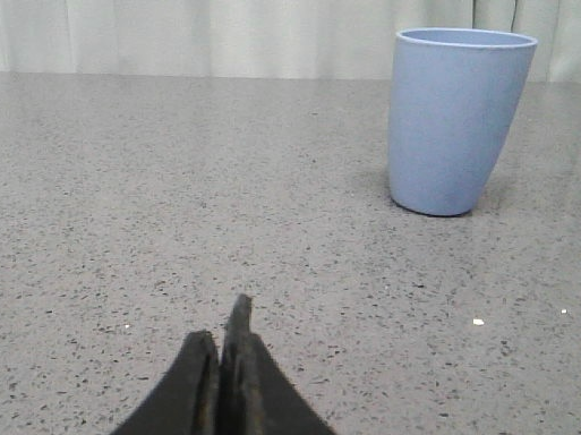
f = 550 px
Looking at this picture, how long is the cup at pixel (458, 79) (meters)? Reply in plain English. Best guess, 0.121m.
